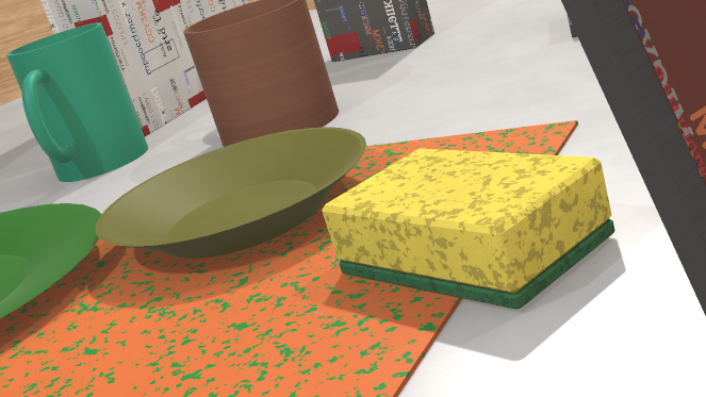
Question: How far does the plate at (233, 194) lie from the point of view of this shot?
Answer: 554mm

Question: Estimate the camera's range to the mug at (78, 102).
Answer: 692mm

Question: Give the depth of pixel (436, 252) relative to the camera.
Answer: 364mm

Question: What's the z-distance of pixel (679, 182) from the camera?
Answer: 220mm

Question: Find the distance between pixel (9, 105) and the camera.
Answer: 1148mm

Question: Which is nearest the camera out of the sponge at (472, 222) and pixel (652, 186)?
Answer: Pixel (652, 186)

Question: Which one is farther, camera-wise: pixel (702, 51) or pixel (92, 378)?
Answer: Pixel (92, 378)

